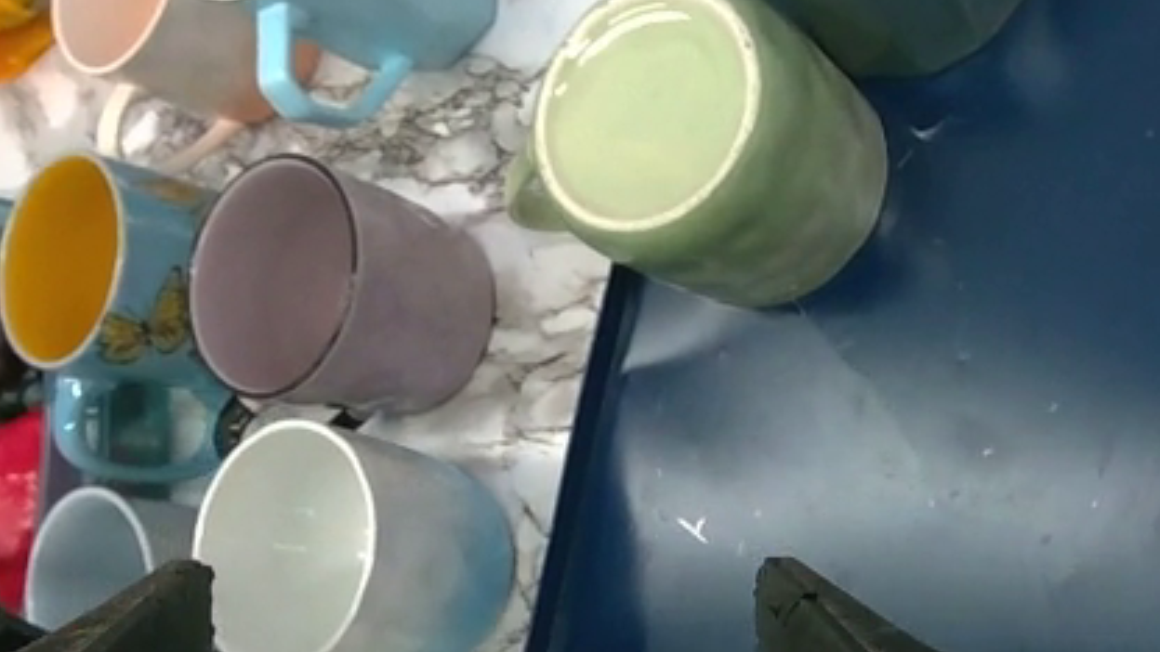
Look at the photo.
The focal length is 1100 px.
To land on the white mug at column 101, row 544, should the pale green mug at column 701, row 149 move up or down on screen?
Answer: down
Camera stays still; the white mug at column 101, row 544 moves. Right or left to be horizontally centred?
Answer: right
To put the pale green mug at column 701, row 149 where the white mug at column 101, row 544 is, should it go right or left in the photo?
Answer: left
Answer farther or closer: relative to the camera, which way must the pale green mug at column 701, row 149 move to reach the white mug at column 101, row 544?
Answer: farther
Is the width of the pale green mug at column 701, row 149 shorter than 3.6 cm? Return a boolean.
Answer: false
